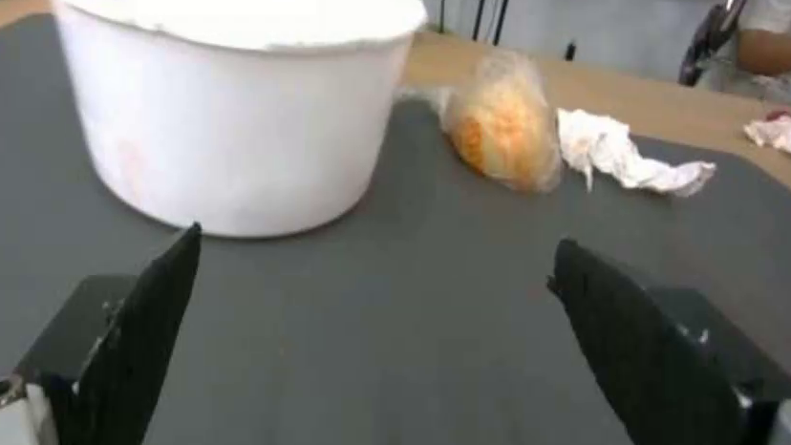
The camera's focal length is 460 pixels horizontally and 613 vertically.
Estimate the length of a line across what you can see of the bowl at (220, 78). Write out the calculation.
Actual size: about 17.4 cm
Opposite edges: (73, 90), (404, 64)
Size in pixels = sqrt((404 - 73)^2 + (90 - 64)^2) = 332 px
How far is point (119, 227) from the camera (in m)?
0.239
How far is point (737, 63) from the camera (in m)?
1.701
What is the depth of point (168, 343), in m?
0.110
